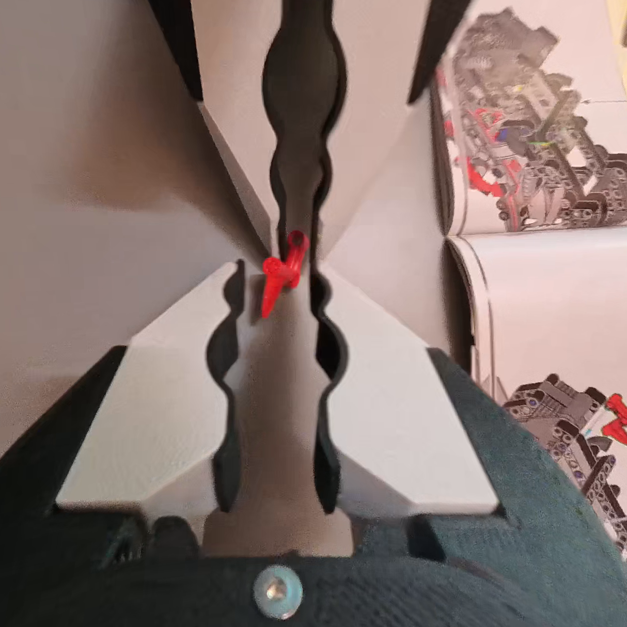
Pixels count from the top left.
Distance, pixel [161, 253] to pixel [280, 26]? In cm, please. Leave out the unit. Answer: 9.7
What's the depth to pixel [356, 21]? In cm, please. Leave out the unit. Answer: 11.0
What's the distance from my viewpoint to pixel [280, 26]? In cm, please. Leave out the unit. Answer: 11.1
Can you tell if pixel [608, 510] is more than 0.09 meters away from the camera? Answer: yes
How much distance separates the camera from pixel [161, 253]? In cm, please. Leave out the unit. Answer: 17.0
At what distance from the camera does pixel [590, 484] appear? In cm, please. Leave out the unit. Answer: 19.3
